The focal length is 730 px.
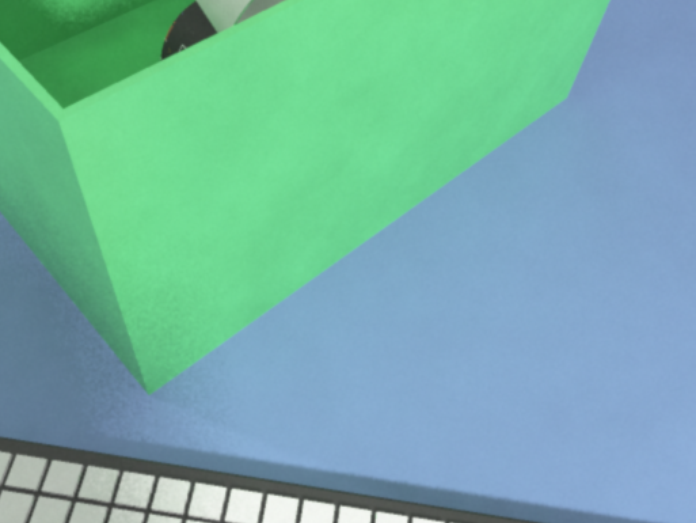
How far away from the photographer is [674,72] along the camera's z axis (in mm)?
627

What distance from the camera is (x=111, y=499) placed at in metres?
0.37

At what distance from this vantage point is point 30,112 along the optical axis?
0.27 m

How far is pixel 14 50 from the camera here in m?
0.56

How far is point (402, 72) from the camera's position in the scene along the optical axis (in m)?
0.38

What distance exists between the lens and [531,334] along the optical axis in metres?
0.47

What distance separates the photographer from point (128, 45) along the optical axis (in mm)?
585

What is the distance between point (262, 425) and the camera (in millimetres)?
418

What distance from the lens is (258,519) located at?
1.231ft
